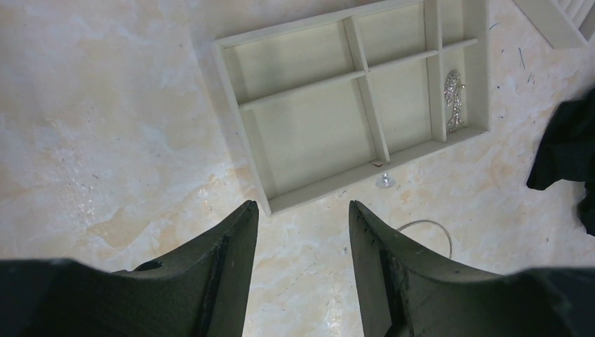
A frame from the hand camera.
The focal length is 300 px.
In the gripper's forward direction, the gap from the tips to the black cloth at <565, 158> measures 14.7 cm.
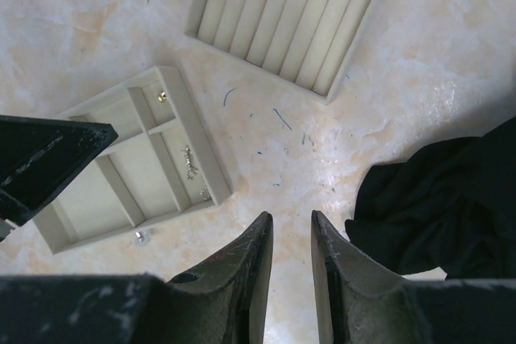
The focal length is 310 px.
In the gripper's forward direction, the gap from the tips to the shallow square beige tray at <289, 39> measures 15.6 cm.
